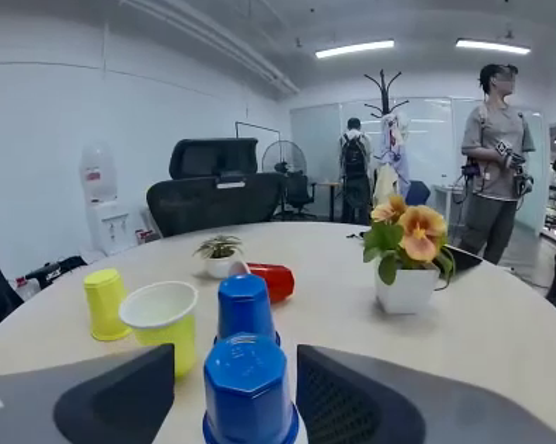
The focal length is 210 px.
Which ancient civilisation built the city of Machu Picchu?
The Inca
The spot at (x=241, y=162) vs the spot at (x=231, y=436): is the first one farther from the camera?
Yes
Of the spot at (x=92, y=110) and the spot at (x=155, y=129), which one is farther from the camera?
The spot at (x=155, y=129)
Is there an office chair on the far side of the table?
Yes, a black office chair is behind the table.
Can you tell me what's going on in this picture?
A gripper is held over a round table with colourful cups and potted plants, while two people stand in the bright room behind it.
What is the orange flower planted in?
A white pot
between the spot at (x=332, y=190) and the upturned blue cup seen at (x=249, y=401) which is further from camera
The spot at (x=332, y=190)
